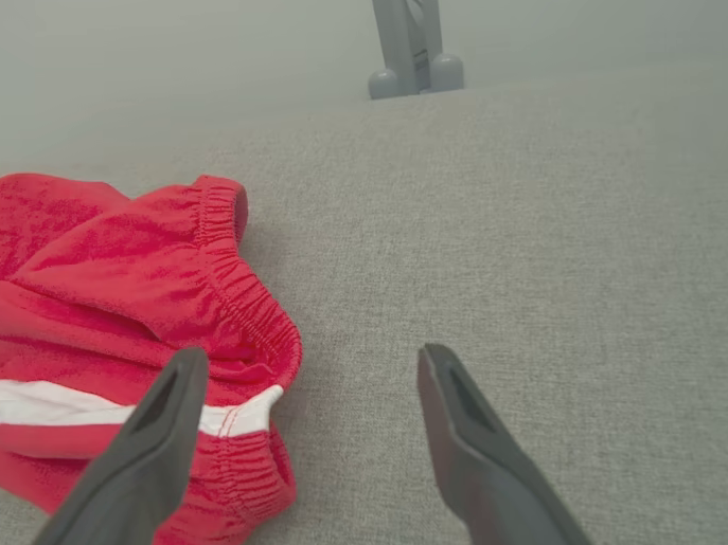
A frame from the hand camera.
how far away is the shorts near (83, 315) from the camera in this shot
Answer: 20.4 cm
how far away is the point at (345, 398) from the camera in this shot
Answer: 21.1 cm
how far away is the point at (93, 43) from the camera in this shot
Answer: 65.4 cm
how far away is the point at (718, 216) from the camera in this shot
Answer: 24.5 cm
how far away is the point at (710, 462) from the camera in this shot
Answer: 17.6 cm
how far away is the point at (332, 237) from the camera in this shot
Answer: 27.6 cm
